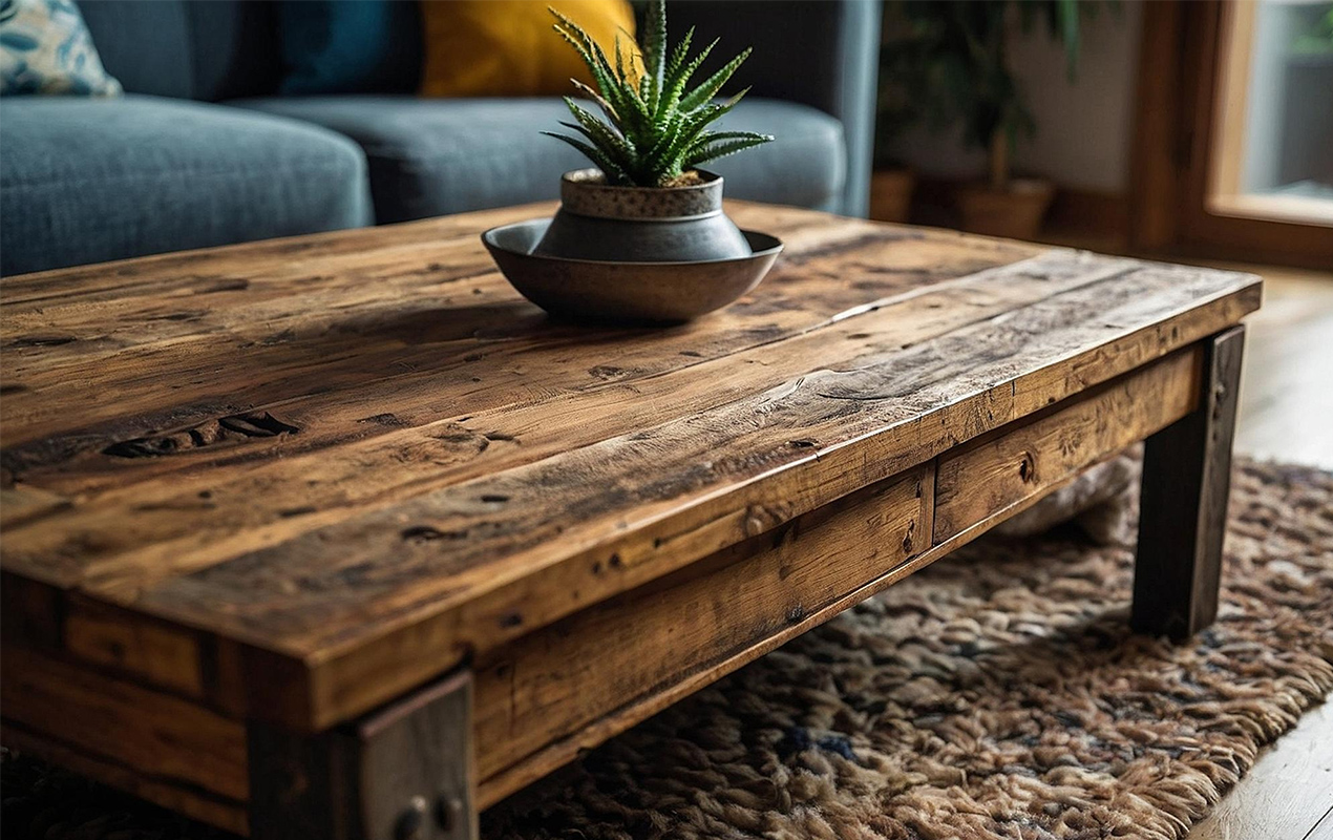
Of the dark wood table leg near (1189, 503) and the reclaimed wood plank near (657, 509), the more remote from the camera is the dark wood table leg.
The dark wood table leg near (1189, 503) measures 8 centimetres across.
The longest measurement of the dark wood table leg near (1189, 503) is around 31 centimetres.
